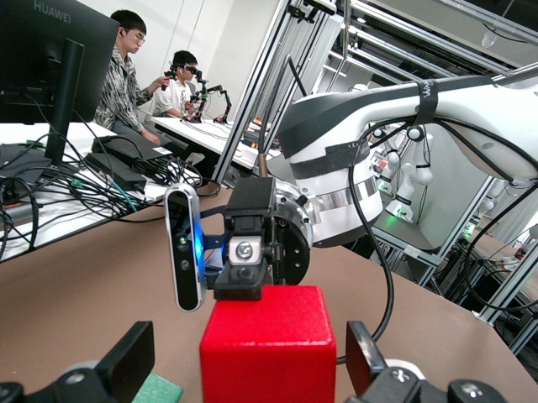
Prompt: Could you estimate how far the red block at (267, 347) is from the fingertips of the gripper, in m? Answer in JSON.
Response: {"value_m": 0.036}

